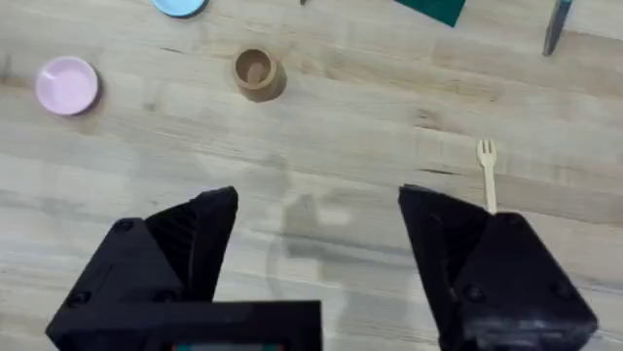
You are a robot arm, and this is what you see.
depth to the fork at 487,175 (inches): 19
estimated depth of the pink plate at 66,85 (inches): 19
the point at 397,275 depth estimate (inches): 19
